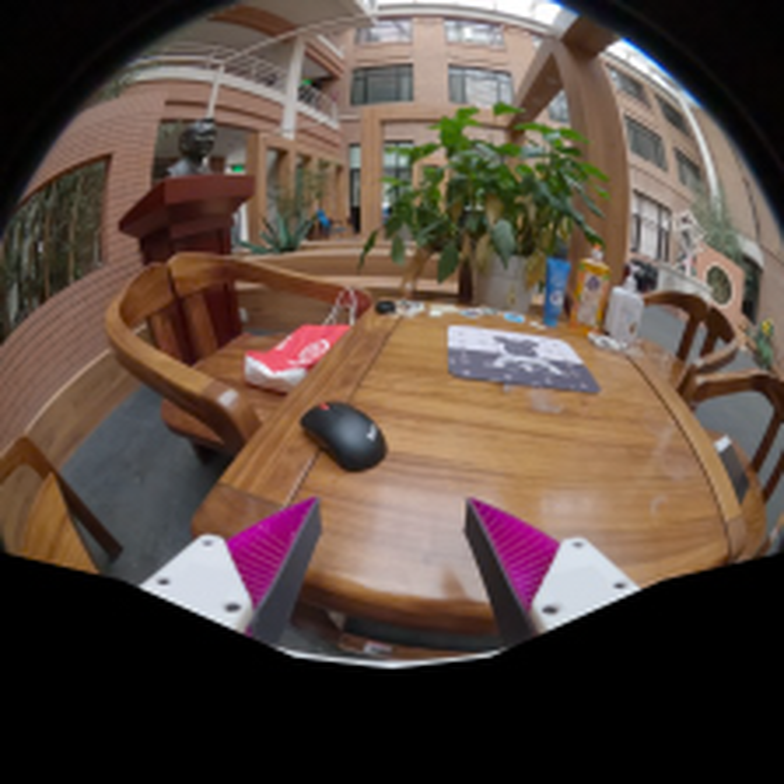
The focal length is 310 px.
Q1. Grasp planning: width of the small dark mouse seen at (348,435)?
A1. 44mm

